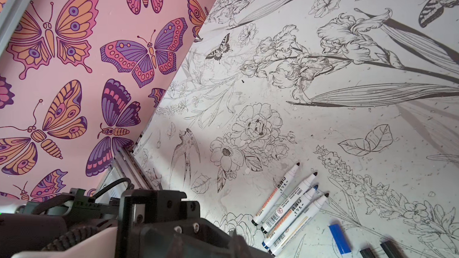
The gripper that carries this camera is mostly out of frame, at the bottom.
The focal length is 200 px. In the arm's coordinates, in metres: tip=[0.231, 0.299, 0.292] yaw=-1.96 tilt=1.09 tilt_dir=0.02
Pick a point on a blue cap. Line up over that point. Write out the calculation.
Blue cap: pixel (339, 239)
Going straight down, the gripper lands at: (323, 245)
Error right in the image ≈ 0.023 m
Error up in the image ≈ 0.006 m
Image right, in the arm's axes = (cos(yaw), sin(yaw)) = (cos(-1.96), sin(-1.96)) = (-0.379, -0.925)
Image up, in the arm's axes = (-sin(yaw), cos(yaw)) = (0.925, -0.379)
Move = error right * image right + error up * image up = 0.023 * (-0.379, -0.925) + 0.006 * (0.925, -0.379) = (-0.003, -0.024) m
New position = tip + move = (0.231, 0.299) + (-0.003, -0.024) = (0.228, 0.275) m
Distance to move = sqrt((-0.003)^2 + (-0.024)^2) = 0.024 m
Lined up to begin with (within 0.02 m)? 0.024 >= 0.02, so no
